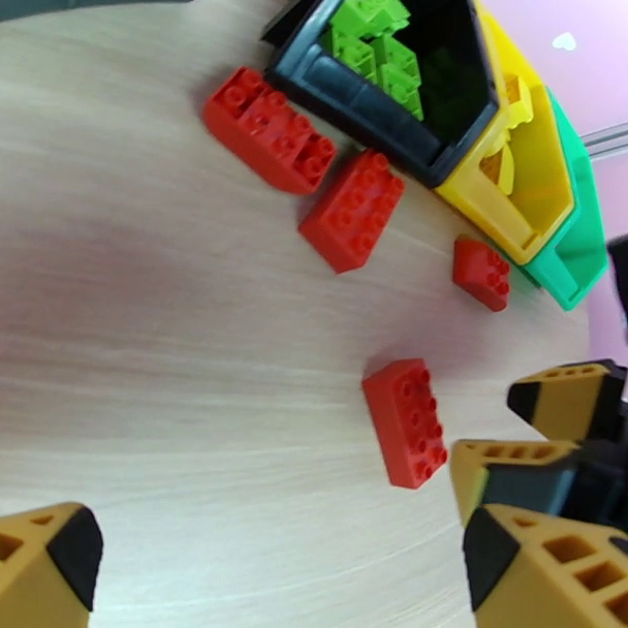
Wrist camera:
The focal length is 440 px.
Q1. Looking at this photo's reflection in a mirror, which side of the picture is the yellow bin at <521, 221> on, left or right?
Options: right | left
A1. left

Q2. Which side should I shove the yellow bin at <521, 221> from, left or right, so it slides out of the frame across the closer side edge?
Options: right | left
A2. left

